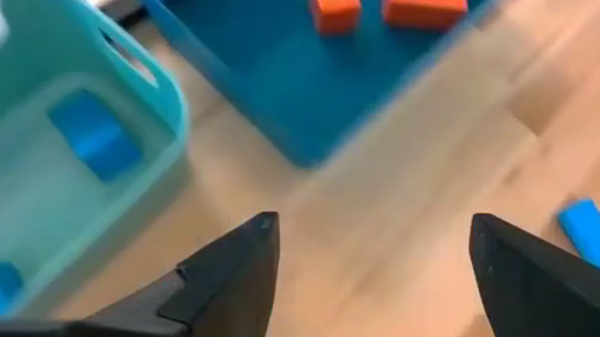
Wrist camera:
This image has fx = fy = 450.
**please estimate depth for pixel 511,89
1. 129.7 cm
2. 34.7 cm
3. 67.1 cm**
2

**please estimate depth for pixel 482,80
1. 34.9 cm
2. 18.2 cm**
1

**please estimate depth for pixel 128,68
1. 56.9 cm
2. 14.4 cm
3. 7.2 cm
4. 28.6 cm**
4

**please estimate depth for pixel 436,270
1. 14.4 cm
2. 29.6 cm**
2

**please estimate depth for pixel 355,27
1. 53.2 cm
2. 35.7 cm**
2

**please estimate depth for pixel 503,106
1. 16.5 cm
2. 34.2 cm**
2

